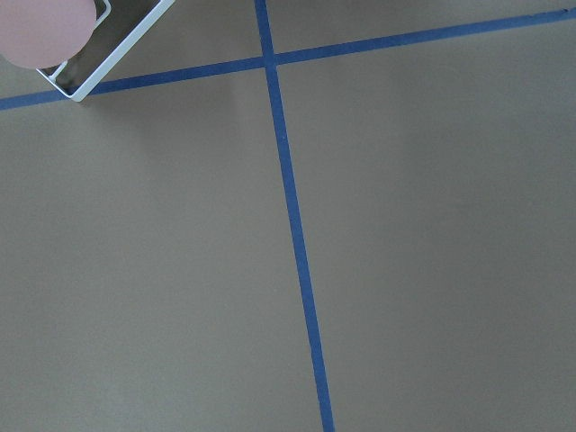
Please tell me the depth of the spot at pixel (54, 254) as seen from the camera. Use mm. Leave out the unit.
364
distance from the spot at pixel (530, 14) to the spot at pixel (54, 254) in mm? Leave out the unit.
467
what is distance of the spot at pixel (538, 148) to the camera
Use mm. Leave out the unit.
367
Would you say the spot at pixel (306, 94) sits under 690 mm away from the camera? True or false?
true
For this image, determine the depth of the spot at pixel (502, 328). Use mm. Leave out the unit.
368
